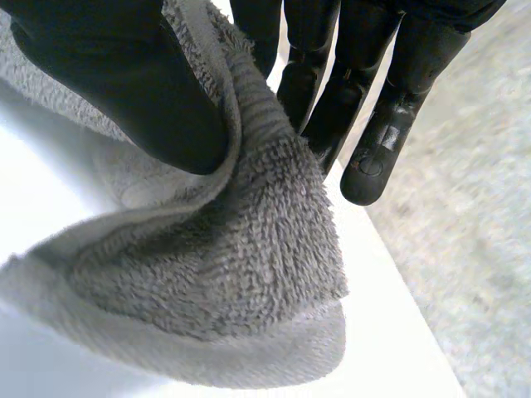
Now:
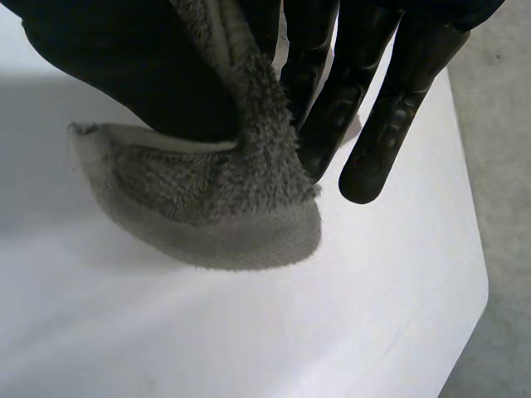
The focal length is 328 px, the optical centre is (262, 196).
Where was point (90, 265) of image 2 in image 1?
out of view
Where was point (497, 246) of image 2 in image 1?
[473, 383]
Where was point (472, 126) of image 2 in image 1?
[408, 268]
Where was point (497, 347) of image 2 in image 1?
out of view
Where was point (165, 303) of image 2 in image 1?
out of view
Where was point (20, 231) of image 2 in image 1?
out of view
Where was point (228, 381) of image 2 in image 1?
out of view
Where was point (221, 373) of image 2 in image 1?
out of view
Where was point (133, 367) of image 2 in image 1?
out of view
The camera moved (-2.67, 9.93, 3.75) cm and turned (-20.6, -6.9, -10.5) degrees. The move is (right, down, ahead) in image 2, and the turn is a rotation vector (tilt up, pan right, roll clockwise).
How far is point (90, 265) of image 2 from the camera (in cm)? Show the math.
Same point in image 1: out of view, so can't triangulate
Depth by eye ≈ 16.7 cm
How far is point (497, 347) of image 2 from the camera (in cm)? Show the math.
Same point in image 1: out of view, so can't triangulate
Depth by eye ≈ 65.7 cm
